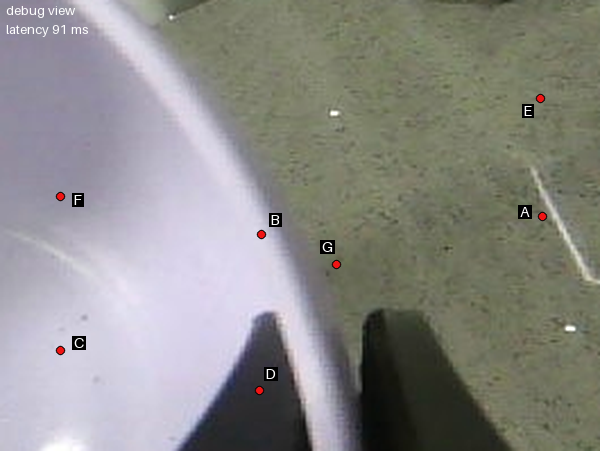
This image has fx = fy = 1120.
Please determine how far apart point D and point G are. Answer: approx. 23.7 inches
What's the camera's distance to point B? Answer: approx. 4.6 inches
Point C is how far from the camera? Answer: approx. 7.0 inches
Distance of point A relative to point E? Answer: approx. 2.9 inches
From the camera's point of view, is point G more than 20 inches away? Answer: yes
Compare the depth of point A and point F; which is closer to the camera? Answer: point F
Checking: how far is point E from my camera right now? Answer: approx. 26.2 inches
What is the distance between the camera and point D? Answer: approx. 3.8 inches
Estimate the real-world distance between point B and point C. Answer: approx. 2.9 inches
